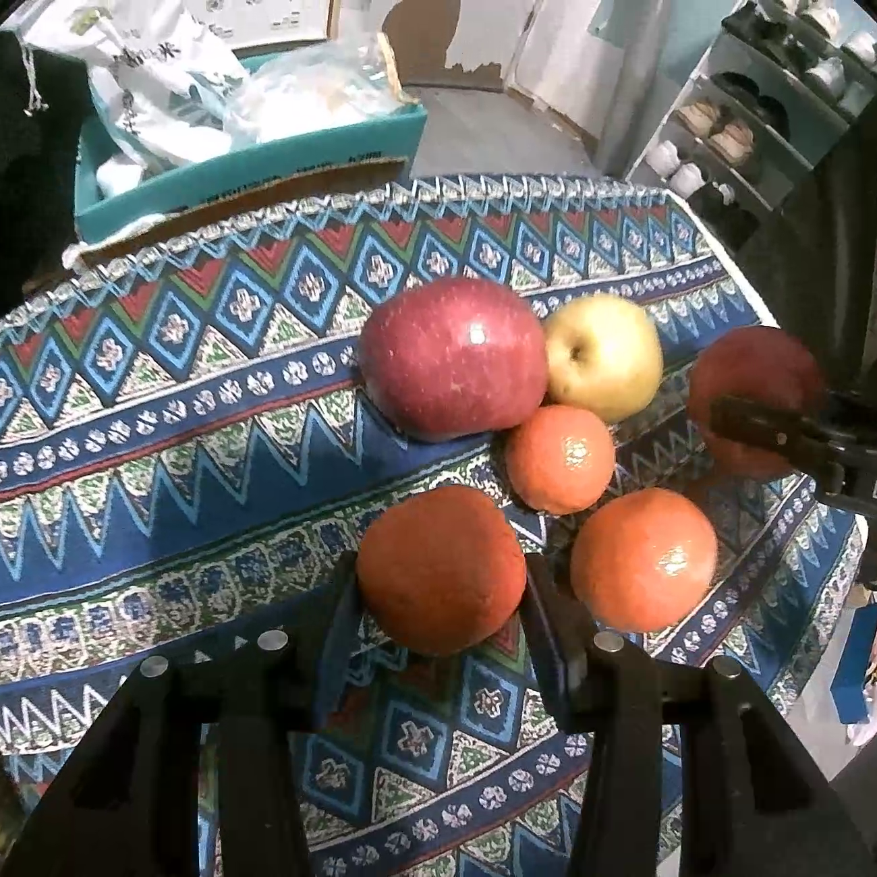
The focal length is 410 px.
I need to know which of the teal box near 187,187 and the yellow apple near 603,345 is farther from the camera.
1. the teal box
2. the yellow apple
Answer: 1
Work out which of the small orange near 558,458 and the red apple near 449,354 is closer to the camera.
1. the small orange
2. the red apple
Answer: 2
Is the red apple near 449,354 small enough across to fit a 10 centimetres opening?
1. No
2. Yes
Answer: 2
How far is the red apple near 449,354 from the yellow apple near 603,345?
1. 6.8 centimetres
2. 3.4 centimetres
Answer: 1
